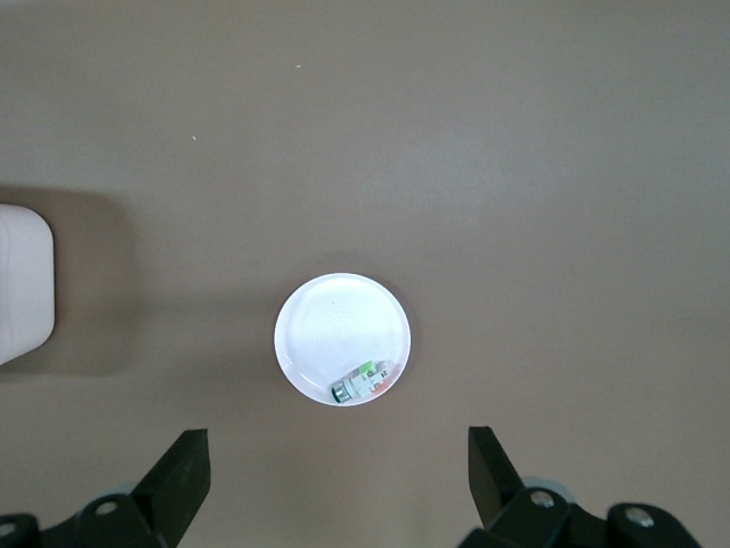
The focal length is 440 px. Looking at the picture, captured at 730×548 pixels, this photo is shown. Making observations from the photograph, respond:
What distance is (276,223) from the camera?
59.9 cm

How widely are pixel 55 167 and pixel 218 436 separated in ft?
1.422

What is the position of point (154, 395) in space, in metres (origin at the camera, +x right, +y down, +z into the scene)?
(-0.304, 0.171, 0.626)

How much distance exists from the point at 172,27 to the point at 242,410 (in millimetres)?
524

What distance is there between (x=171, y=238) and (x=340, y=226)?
0.232 meters

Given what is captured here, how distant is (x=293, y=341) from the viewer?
2.007ft

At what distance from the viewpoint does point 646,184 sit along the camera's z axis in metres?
0.590

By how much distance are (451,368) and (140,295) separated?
0.444m

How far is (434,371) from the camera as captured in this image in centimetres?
62.0

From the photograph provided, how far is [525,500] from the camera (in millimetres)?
104

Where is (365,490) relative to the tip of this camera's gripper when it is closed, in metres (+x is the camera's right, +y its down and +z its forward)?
(0.008, 0.253, 0.477)

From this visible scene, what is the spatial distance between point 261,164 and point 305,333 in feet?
0.774

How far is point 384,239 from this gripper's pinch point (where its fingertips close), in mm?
451

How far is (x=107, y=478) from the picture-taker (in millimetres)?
640

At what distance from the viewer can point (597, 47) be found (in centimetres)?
57.0

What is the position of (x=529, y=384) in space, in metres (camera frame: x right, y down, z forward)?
(0.229, 0.153, 0.622)

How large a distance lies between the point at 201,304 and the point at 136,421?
0.656ft

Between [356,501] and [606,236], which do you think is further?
[356,501]

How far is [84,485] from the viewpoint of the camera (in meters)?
0.642

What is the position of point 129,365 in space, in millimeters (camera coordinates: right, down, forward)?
(-337, 128, 621)

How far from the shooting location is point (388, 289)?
1.996 ft

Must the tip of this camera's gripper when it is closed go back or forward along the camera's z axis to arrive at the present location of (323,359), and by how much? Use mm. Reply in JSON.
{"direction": "forward", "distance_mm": 451}

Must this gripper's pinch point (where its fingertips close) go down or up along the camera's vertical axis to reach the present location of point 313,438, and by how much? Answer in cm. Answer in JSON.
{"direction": "down", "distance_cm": 17.4}

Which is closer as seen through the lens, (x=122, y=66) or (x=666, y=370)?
(x=122, y=66)
